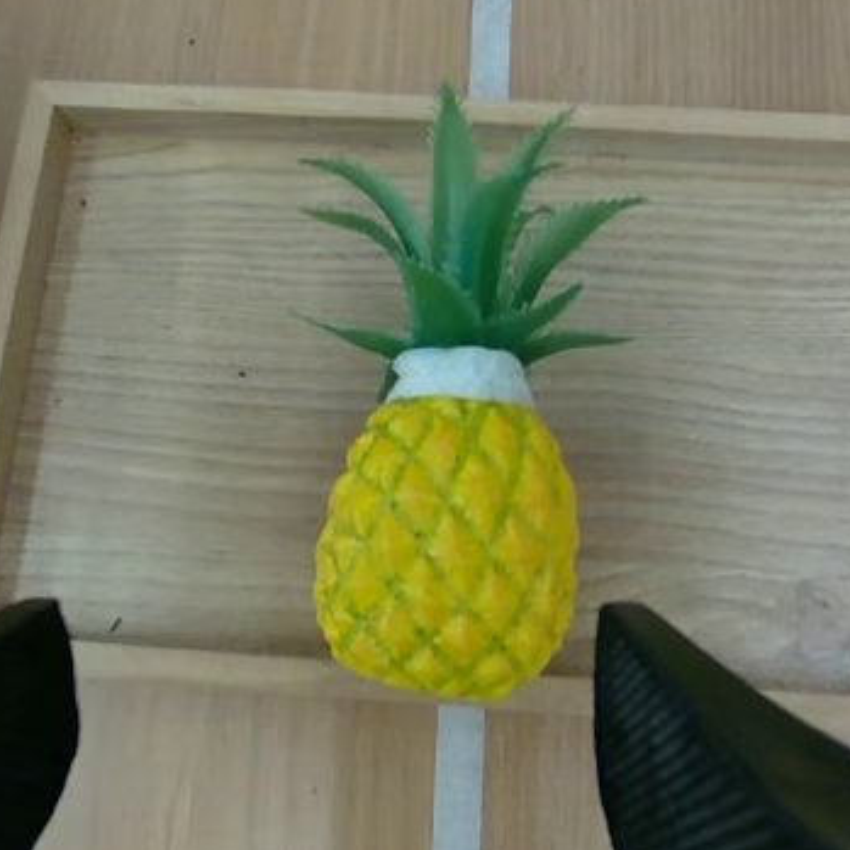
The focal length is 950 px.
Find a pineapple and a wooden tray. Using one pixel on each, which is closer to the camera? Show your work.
Pineapple: at (446, 546), depth ≈ 18.7 cm
Wooden tray: at (783, 461), depth ≈ 24.6 cm
Comparison: 18.7 < 24.6
Answer: pineapple
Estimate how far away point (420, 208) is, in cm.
26.8
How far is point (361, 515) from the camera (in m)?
0.195
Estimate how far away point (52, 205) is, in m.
0.267
